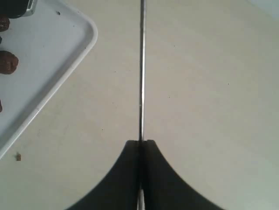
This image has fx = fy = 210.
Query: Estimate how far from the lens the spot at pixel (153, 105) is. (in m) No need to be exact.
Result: about 0.31 m
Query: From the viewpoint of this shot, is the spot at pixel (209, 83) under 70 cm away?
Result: yes
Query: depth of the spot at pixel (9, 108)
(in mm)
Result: about 273 mm
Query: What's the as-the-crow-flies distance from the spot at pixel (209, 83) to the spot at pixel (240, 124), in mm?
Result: about 78 mm
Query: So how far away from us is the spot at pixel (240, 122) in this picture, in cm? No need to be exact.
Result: about 33 cm
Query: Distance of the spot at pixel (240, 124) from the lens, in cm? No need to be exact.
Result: about 33 cm
